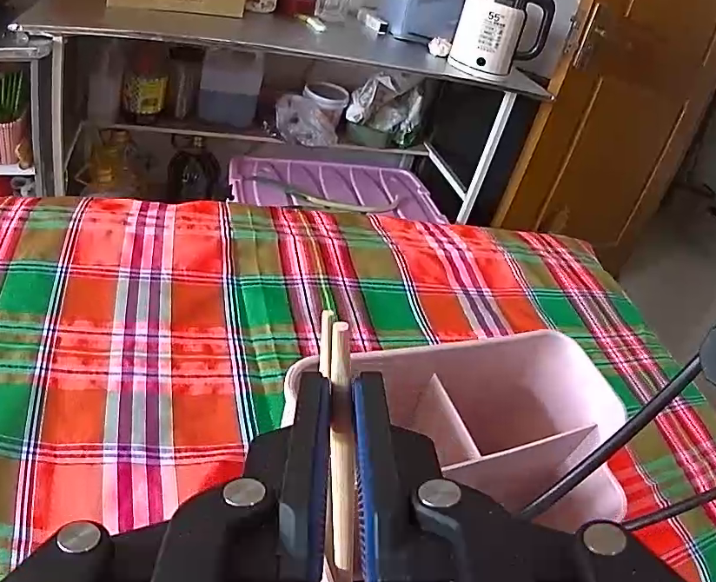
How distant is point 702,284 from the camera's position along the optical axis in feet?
7.546

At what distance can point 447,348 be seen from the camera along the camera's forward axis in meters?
0.227

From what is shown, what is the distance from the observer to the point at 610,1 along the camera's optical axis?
1.055m

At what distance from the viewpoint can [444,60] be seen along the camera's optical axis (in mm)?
1164

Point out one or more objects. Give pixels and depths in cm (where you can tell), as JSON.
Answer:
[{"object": "kettle", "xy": [500, 24], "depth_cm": 102.7}, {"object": "table stand metal shelves", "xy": [265, 42], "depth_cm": 94.9}, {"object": "black chopsticks", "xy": [646, 414]}, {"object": "pink divided utensil holder", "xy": [491, 406], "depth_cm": 25.9}, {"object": "purple crate", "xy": [334, 185], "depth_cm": 135.8}, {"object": "plaid tablecloth", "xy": [74, 389], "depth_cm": 30.4}]

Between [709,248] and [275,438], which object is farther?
[709,248]

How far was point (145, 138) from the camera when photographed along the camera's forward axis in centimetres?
132.4

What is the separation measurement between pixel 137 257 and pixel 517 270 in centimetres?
37.5

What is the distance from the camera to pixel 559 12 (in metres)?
1.491

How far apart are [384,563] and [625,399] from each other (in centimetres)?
43.5

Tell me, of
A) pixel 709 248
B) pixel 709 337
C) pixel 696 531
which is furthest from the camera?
pixel 709 248

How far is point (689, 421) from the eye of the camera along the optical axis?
0.425m

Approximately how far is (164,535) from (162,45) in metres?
1.339

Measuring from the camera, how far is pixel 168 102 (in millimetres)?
1260

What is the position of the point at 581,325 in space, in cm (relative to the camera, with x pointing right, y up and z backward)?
(22.5, -3.7, -50.6)

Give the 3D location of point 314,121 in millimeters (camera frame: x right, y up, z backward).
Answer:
(-116, 450, -1369)

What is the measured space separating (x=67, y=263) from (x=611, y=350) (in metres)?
0.498
